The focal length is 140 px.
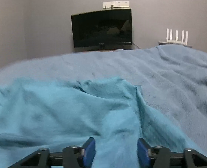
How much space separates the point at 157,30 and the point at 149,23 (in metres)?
0.146

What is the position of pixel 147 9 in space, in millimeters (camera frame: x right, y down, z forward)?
(556, -1050, 1614)

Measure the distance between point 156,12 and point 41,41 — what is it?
6.137ft

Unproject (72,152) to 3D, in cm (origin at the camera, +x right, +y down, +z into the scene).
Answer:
(-2.2, 4.4, 8.0)

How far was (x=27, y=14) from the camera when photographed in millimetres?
2056

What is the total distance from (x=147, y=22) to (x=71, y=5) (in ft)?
3.770

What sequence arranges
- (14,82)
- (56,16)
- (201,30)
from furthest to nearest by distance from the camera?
(56,16) > (201,30) > (14,82)

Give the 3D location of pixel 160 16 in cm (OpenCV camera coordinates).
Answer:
(73.7, -94.5, 159.9)

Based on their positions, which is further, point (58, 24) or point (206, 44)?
point (58, 24)

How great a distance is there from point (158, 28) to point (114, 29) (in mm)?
583

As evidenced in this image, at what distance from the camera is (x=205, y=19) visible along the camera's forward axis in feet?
4.569

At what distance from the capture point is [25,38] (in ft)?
7.295

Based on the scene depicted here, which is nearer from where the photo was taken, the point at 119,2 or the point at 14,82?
the point at 14,82

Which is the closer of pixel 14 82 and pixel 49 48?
pixel 14 82

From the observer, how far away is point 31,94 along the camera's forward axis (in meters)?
0.218

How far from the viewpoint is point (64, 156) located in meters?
0.074

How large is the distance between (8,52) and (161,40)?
8.165ft

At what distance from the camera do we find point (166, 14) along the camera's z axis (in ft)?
5.119

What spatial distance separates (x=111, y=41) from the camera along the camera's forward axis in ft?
5.879

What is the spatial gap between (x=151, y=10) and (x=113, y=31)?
0.610 meters

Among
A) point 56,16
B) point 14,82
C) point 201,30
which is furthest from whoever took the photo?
point 56,16

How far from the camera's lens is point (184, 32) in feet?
5.128

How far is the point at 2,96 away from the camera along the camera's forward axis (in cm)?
22.6
